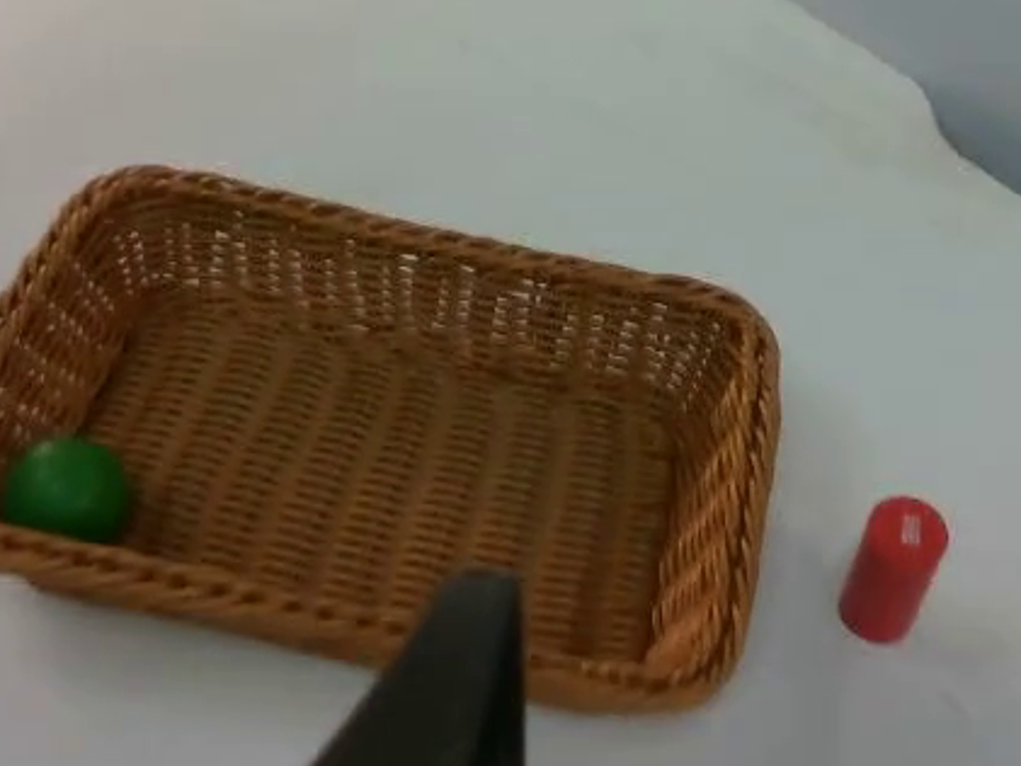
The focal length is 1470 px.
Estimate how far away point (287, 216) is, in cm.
61.0
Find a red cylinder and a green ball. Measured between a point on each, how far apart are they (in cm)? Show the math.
Red cylinder: at (905, 541), depth ≈ 53.1 cm
Green ball: at (69, 488), depth ≈ 53.4 cm
Difference across the image ≈ 30.0 cm
Depth difference = 53.4 - 53.1 = 0.3 cm
Straight-line distance = √(difference across the image² + depth difference²) = √(30.0² + 0.3²) = 30.0 cm
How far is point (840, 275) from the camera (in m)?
0.707
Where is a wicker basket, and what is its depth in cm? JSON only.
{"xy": [355, 403], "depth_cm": 62.4}
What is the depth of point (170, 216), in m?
0.624
